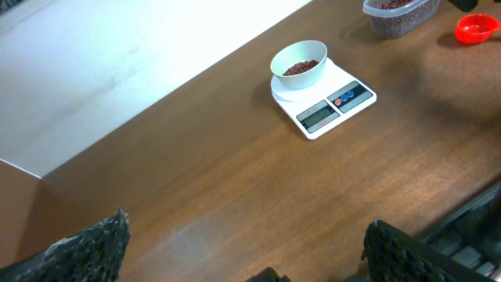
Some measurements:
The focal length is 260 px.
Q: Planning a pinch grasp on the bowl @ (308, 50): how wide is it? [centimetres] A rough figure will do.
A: Just about 11 cm.
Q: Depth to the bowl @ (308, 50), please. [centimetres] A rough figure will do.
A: Close to 56 cm.
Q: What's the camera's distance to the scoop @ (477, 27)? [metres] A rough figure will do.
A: 0.48 m or so.
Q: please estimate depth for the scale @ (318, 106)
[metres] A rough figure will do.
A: The camera is 0.51 m from the scale @ (318, 106).
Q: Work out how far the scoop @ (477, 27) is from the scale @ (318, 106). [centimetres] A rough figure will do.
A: It comes to 33 cm.
